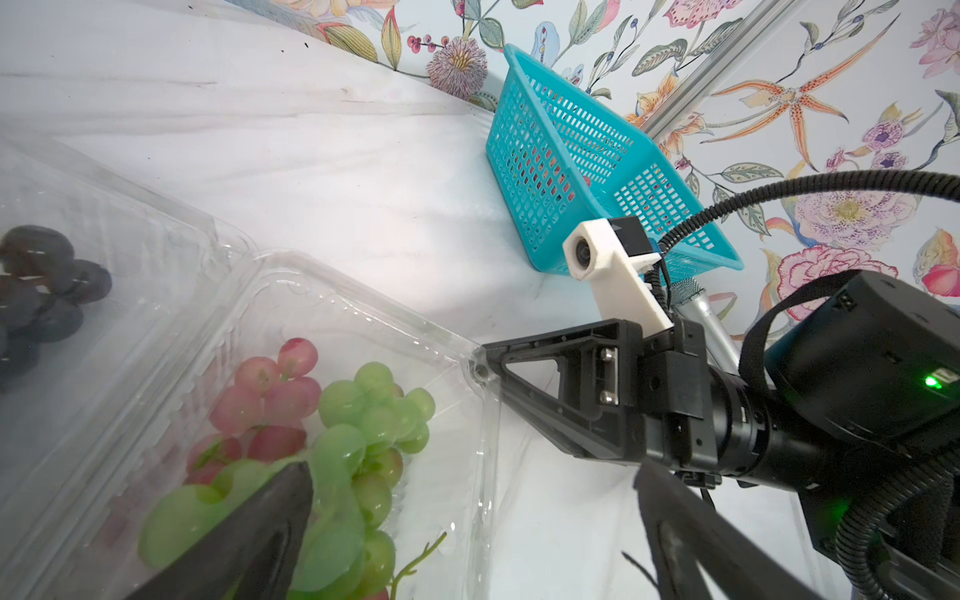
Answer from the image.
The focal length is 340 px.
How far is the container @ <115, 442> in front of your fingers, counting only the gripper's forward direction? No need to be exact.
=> about 3 centimeters
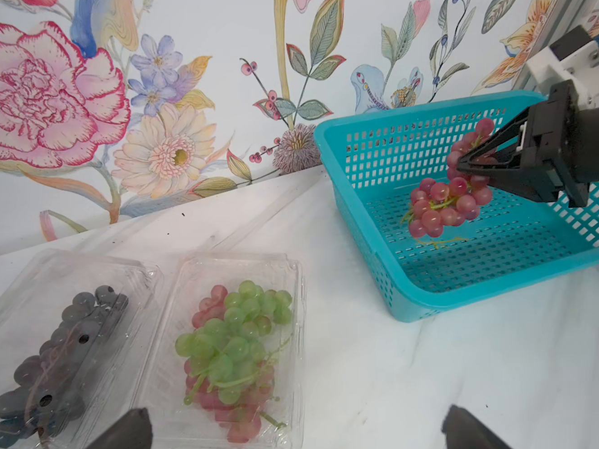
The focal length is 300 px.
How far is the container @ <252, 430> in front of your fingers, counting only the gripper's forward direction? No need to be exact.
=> about 10 centimeters
